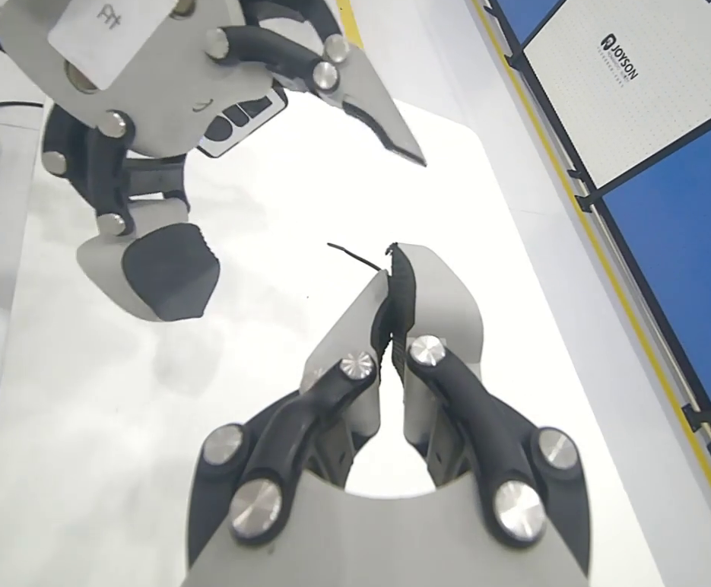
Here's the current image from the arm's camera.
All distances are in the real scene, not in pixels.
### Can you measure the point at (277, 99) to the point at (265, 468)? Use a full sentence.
Measured point to point, the point at (277, 99) and the point at (265, 468) are 21.7 cm apart.

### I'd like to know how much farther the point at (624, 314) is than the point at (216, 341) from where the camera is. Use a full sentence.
Depth-wise, the point at (624, 314) exceeds the point at (216, 341) by 156.9 cm.

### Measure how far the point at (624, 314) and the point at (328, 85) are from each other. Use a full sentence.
The point at (624, 314) and the point at (328, 85) sit about 240.1 cm from each other.

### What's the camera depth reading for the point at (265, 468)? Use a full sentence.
In camera coordinates, the point at (265, 468) has a depth of 6.9 cm.

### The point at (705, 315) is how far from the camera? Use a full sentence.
From where the picture was taken, the point at (705, 315) is about 167.3 cm away.

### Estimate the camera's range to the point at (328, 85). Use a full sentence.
Seen from the camera, the point at (328, 85) lies at a depth of 11.6 cm.

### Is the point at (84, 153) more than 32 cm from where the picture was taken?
No

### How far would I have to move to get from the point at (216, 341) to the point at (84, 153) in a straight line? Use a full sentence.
The distance separating the point at (216, 341) and the point at (84, 153) is roughly 17.4 cm.

